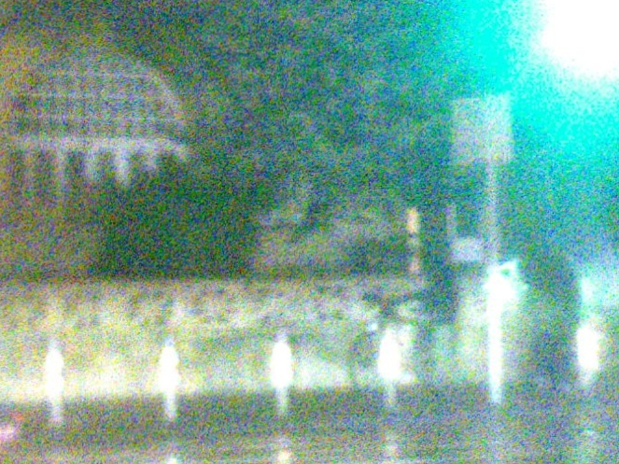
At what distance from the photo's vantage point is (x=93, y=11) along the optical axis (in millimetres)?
41368

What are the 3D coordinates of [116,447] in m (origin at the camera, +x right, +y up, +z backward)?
(-1.92, -2.13, -31.96)

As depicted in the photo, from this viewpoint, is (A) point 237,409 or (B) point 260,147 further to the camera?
(B) point 260,147

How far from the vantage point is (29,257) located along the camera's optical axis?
3812 centimetres

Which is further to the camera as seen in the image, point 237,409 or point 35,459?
point 237,409

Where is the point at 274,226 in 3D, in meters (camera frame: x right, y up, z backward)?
(-0.45, 0.08, -41.86)

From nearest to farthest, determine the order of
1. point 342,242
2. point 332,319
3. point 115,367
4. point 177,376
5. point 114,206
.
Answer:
point 177,376 < point 115,367 < point 332,319 < point 114,206 < point 342,242

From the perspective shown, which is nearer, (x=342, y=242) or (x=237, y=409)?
(x=237, y=409)

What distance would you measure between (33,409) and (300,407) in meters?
3.24

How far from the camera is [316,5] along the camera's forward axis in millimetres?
39270

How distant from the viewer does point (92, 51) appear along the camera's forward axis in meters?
41.4

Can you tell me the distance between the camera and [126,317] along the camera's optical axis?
120ft

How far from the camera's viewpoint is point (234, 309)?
124 feet

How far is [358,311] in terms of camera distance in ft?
128

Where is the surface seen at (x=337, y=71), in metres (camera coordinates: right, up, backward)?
(0.34, 1.98, -39.84)

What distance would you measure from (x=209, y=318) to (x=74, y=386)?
5003 mm

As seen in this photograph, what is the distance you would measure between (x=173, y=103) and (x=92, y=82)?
1.36 metres

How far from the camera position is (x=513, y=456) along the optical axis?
34.0ft

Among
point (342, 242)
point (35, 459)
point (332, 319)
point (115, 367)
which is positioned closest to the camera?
point (35, 459)

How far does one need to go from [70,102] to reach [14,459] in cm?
1122

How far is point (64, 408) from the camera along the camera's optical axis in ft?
117

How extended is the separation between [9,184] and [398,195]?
5.02 meters

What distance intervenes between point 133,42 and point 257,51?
10.5 ft
